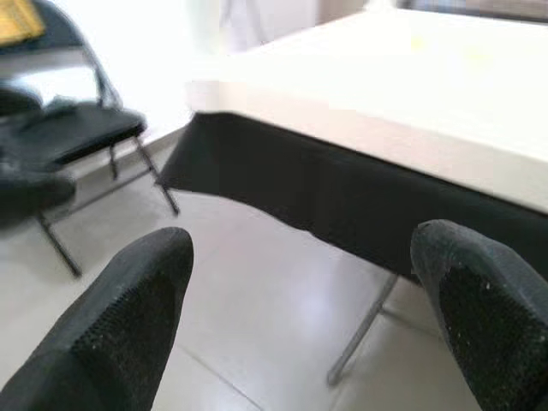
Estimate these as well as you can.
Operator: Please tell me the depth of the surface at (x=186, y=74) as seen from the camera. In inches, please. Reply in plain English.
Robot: The estimated depth of the surface at (x=186, y=74) from the camera is 13.9in.
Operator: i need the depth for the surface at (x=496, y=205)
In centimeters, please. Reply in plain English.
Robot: In this image, the depth of the surface at (x=496, y=205) is roughly 24.7cm.
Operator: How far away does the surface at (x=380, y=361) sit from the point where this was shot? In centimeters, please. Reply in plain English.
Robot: The surface at (x=380, y=361) has a depth from the camera of 89.0cm.
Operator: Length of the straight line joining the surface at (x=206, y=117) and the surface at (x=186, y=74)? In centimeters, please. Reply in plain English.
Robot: The distance separating the surface at (x=206, y=117) and the surface at (x=186, y=74) is roughly 4.7cm.
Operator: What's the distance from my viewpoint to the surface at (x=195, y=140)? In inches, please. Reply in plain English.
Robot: Measured from the camera, the surface at (x=195, y=140) is 15.1in away.
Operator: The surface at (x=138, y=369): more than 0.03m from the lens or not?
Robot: Yes.
